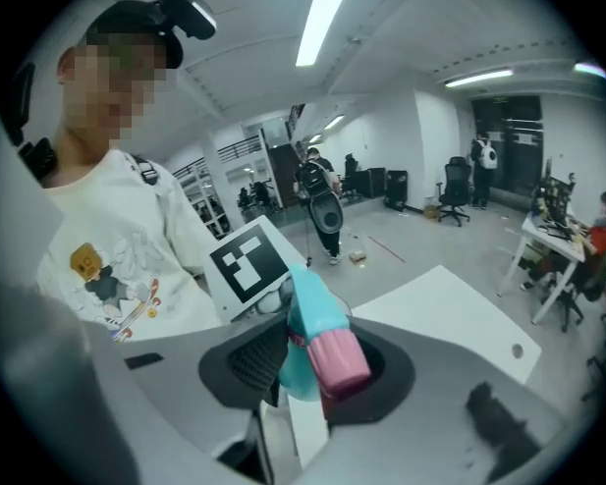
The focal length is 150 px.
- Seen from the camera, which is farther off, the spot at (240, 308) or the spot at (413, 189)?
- The spot at (413, 189).
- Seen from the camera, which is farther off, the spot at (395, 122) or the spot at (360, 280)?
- The spot at (395, 122).
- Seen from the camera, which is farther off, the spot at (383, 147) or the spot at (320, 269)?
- The spot at (383, 147).
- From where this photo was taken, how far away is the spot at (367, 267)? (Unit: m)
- About 1.8 meters.
